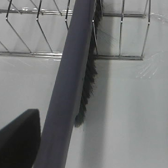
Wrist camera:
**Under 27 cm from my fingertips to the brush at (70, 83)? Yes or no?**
Yes

